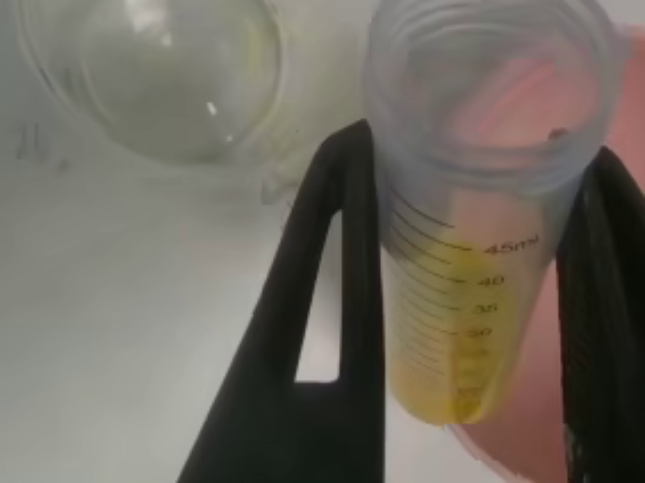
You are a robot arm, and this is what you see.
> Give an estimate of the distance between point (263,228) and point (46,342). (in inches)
Around 3.2 in.
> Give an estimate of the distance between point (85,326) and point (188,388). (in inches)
Around 1.6 in.
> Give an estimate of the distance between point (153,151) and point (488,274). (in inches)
Around 6.6 in.
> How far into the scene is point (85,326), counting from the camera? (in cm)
I'd say 26.0 cm.
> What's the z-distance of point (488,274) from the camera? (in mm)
About 117 mm from the camera.
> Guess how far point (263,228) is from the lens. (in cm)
Close to 27.2 cm.
